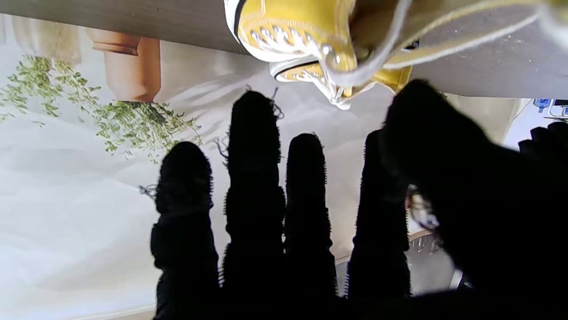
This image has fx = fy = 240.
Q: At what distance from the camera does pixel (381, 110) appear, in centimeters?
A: 74.3 cm.
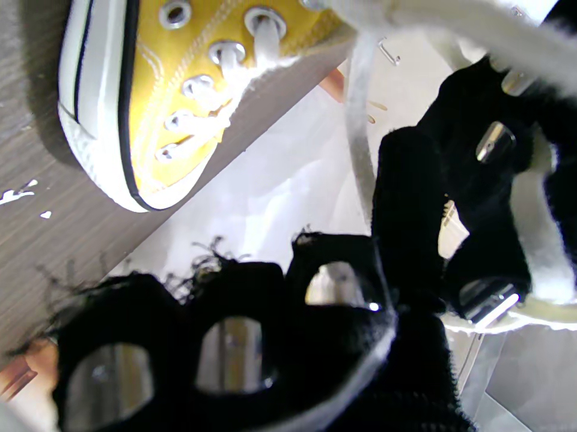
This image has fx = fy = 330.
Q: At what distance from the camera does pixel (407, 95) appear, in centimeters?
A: 64.4 cm.
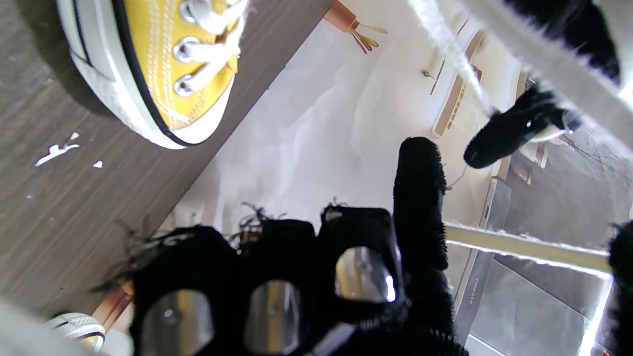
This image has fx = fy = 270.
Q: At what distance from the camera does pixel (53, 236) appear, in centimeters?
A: 17.3 cm.
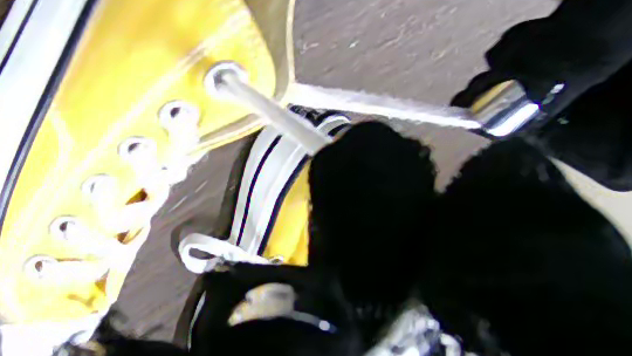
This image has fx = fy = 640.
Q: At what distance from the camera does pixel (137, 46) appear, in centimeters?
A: 21.6 cm.
